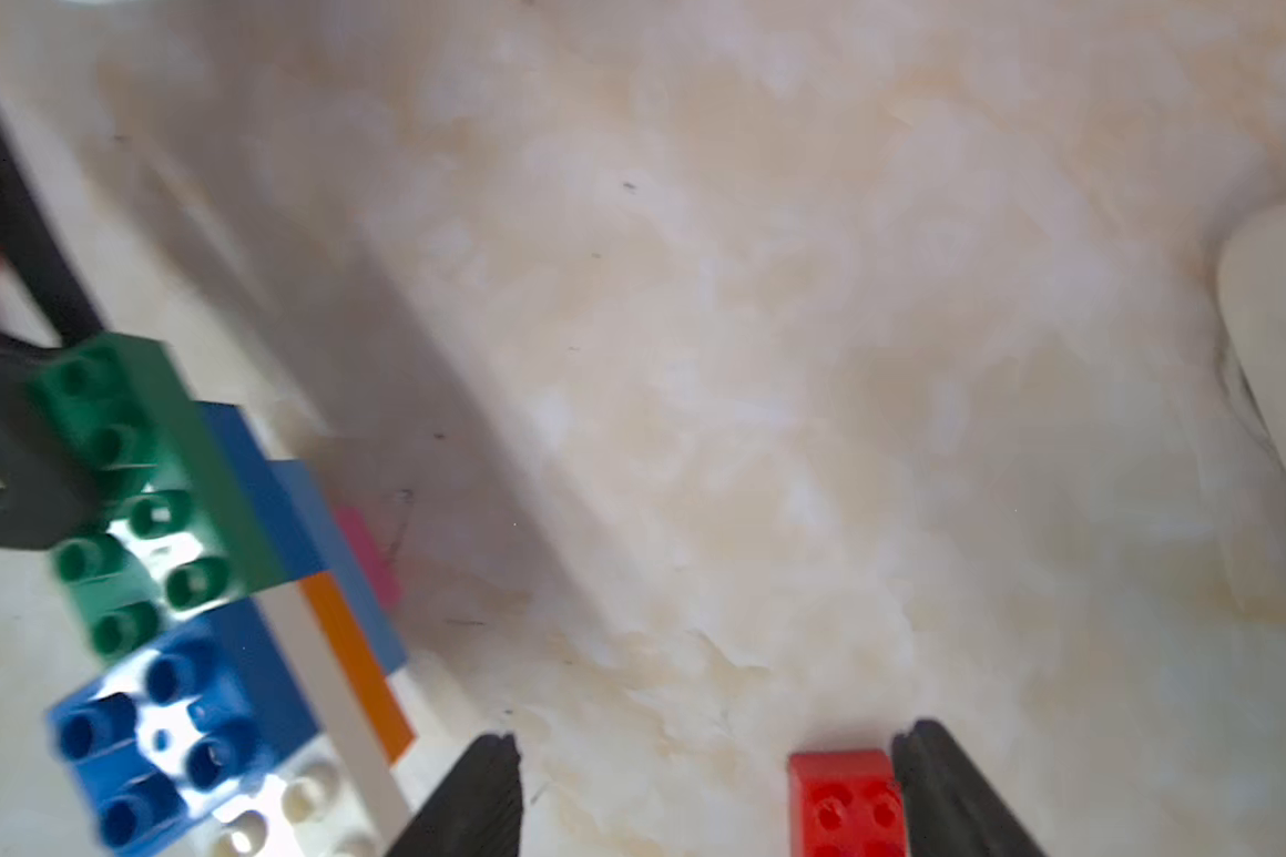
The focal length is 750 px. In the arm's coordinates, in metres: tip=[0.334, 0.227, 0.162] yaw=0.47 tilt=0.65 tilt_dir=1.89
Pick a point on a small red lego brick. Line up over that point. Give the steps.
Small red lego brick: pixel (841, 786)
Where the gripper would land: (664, 608)
Offset right in the picture ≈ 0.054 m
Offset up in the picture ≈ -0.046 m
Picture right, in the arm's axes = (cos(yaw), sin(yaw)) = (cos(0.47), sin(0.47)) = (0.892, 0.453)
Picture up, in the arm's axes = (-sin(yaw), cos(yaw)) = (-0.453, 0.892)
Move = offset right * picture right + offset up * picture up = 0.054 * (0.892, 0.453) + (-0.046) * (-0.453, 0.892) = (0.069, -0.017) m
New position = tip + move = (0.334, 0.227) + (0.069, -0.017) = (0.403, 0.210) m
Length of the move = sqrt(0.069^2 + (-0.017)^2) = 0.071 m
Lined up before the move (within 0.02 m)? 0.071 >= 0.02, so no
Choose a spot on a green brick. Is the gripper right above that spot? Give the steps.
Green brick: pixel (176, 551)
Where the gripper would land: (664, 608)
Offset right in the picture ≈ -0.108 m
Offset up in the picture ≈ 0.022 m
Picture right, in the arm's axes = (cos(yaw), sin(yaw)) = (cos(0.47), sin(0.47)) = (0.892, 0.453)
Picture up, in the arm's axes = (-sin(yaw), cos(yaw)) = (-0.453, 0.892)
Move = offset right * picture right + offset up * picture up = -0.108 * (0.892, 0.453) + 0.022 * (-0.453, 0.892) = (-0.106, -0.029) m
New position = tip + move = (0.334, 0.227) + (-0.106, -0.029) = (0.228, 0.198) m
Length of the move = sqrt((-0.106)^2 + (-0.029)^2) = 0.110 m
Lined up (within 0.02 m)? 0.110 >= 0.02, so no
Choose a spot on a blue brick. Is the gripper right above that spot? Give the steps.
Blue brick: pixel (198, 713)
Where the gripper would land: (664, 608)
Offset right in the picture ≈ -0.093 m
Offset up in the picture ≈ -0.006 m
Picture right, in the arm's axes = (cos(yaw), sin(yaw)) = (cos(0.47), sin(0.47)) = (0.892, 0.453)
Picture up, in the arm's axes = (-sin(yaw), cos(yaw)) = (-0.453, 0.892)
Move = offset right * picture right + offset up * picture up = -0.093 * (0.892, 0.453) + (-0.006) * (-0.453, 0.892) = (-0.080, -0.047) m
New position = tip + move = (0.334, 0.227) + (-0.080, -0.047) = (0.254, 0.180) m
Length of the move = sqrt((-0.080)^2 + (-0.047)^2) = 0.093 m
Lined up (within 0.02 m)? 0.093 >= 0.02, so no
